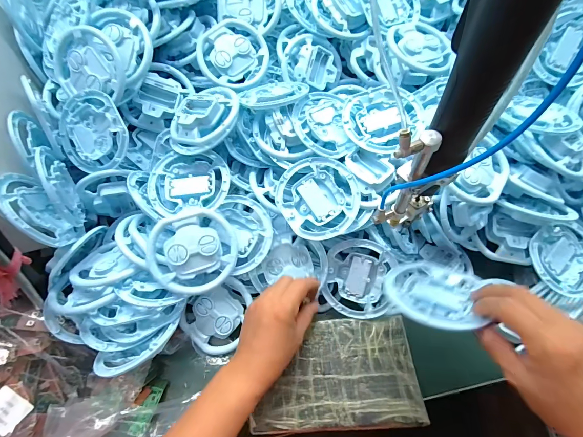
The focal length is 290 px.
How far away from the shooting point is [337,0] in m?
0.43

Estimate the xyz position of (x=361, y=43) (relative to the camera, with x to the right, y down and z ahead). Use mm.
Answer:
(108, -270, 446)

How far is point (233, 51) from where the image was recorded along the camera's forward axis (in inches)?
16.91

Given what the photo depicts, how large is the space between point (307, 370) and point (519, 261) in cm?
32.5

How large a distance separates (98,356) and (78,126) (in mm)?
297

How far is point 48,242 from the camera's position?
32.2 centimetres

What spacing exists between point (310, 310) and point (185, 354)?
18.5 cm

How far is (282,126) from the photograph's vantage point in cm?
38.2

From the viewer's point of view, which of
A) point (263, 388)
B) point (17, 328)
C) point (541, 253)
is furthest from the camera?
point (541, 253)

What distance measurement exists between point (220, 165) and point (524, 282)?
458 mm

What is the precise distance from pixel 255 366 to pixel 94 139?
354 mm

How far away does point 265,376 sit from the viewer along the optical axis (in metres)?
0.30

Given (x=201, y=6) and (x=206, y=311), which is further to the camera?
(x=201, y=6)

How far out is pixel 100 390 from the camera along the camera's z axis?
1.195 feet

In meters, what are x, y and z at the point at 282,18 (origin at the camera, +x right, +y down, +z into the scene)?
(-0.015, -0.337, 0.488)

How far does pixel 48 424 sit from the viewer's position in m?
0.31

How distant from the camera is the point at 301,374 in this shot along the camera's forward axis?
0.36m

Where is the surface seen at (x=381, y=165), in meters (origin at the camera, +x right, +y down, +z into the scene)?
(0.115, -0.068, 0.370)

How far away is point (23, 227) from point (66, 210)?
4.7cm

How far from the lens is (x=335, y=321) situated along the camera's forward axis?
0.39 meters

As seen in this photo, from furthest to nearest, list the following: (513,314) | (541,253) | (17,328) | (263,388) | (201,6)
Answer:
(201,6), (541,253), (17,328), (263,388), (513,314)

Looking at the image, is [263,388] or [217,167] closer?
[263,388]

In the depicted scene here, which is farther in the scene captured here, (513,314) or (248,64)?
(248,64)
